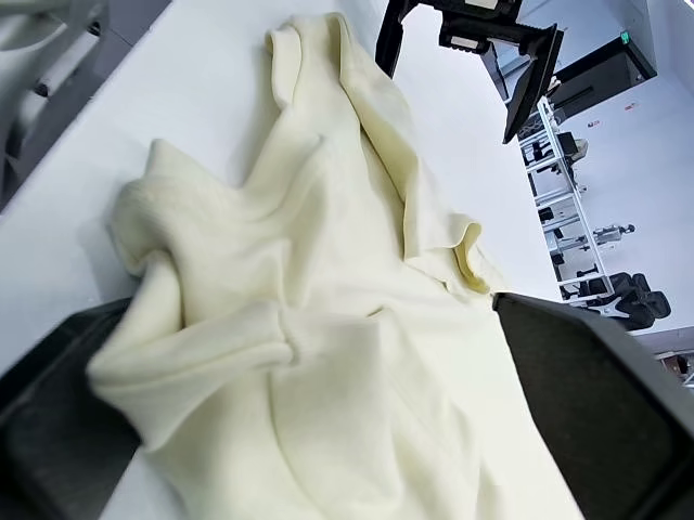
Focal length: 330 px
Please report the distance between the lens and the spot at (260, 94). 153 mm
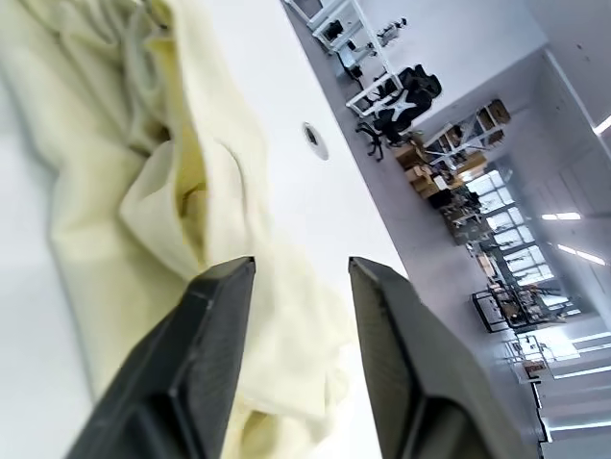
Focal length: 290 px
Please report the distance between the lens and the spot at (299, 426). 160 mm
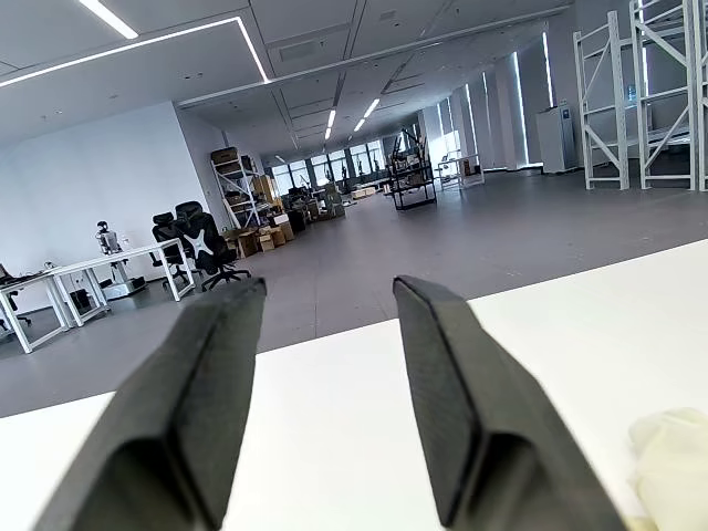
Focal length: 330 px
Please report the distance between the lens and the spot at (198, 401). 60 mm
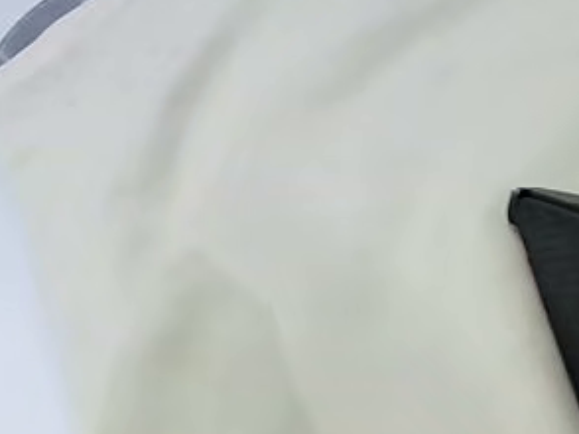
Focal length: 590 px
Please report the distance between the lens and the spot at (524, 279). 101 mm
